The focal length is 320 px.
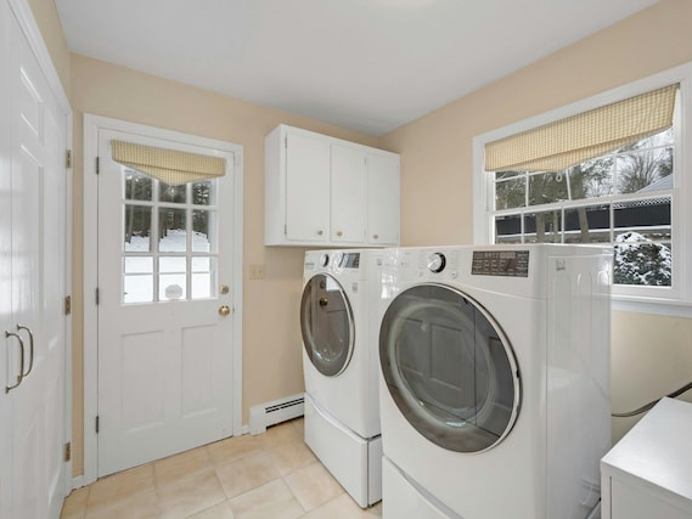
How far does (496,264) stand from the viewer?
1.03 metres

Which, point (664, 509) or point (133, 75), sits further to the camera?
point (133, 75)

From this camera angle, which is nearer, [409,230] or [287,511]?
[287,511]

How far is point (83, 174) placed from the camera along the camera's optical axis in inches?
69.0

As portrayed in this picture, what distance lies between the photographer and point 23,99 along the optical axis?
105 cm

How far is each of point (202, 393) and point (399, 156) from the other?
2.39m

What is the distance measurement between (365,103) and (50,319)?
7.39ft

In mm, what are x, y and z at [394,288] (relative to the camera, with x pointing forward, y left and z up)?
(1359, -204, -124)

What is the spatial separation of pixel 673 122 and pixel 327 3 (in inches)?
63.8

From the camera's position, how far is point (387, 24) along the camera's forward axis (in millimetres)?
1580

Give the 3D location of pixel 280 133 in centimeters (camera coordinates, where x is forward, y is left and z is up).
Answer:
(217, 45, 87)

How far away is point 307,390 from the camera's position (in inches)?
83.6

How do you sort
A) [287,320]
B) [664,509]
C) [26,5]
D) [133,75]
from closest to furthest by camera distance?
1. [664,509]
2. [26,5]
3. [133,75]
4. [287,320]

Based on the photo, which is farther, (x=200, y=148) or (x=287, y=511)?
(x=200, y=148)

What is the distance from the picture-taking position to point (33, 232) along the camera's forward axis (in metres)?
1.15

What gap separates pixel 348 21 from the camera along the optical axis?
1552mm

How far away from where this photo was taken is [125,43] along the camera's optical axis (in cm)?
167

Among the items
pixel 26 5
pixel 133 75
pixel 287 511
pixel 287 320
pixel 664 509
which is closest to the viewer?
pixel 664 509

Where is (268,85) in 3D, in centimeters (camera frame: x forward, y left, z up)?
(211, 52, 115)

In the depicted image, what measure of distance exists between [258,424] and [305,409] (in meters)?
0.45

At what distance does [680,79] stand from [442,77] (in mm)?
1112

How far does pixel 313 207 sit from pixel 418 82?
3.54 feet

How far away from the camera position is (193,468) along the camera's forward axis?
1.89m
